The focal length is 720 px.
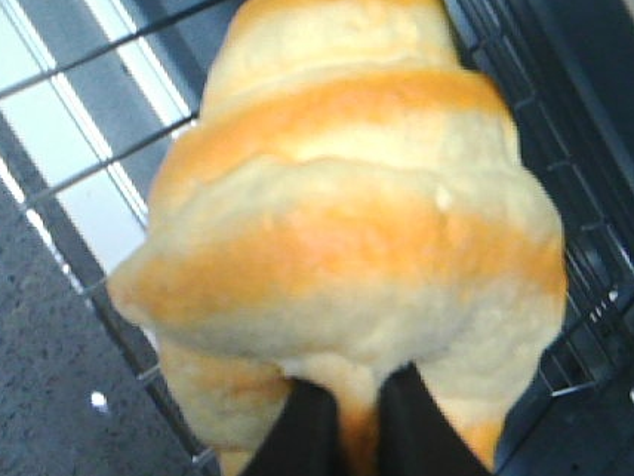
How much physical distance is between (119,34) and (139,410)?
0.380 feet

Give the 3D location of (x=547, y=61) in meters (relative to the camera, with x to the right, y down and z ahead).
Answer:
(0.099, -0.076, 0.306)

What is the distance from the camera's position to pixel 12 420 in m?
0.22

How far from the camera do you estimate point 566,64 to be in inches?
12.12

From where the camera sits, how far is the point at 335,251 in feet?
0.33

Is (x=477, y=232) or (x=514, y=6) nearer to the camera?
(x=477, y=232)

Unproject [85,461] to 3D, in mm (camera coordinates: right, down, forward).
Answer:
(-69, 67, 226)

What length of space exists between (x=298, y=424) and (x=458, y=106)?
0.182 ft

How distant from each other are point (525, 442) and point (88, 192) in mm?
178

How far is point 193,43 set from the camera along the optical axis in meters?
0.23

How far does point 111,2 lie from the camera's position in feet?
0.71

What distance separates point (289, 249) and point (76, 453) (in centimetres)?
15.5

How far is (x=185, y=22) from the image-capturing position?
226 millimetres

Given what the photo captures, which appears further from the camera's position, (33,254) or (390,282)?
(33,254)

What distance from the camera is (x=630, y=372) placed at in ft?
0.89

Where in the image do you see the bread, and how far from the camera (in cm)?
[344,178], 10.6 cm

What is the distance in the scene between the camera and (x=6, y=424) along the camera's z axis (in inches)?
8.56

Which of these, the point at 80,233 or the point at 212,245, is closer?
the point at 212,245
